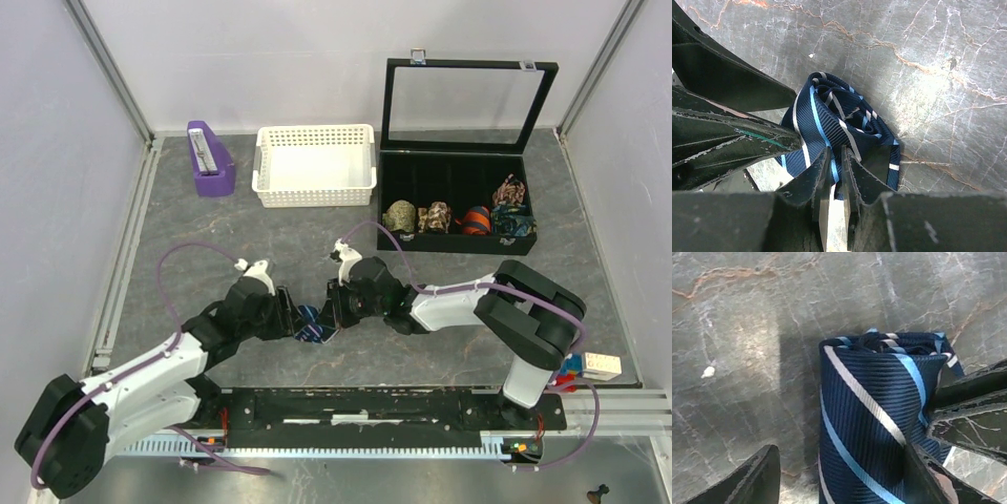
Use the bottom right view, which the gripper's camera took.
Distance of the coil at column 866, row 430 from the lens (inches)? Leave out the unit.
5.3
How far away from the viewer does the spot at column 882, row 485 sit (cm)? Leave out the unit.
14.1
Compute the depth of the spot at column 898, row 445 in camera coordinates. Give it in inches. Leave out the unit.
5.5
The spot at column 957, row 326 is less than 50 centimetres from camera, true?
yep
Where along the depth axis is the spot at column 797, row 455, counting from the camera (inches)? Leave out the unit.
6.5
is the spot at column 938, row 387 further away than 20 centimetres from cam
nope
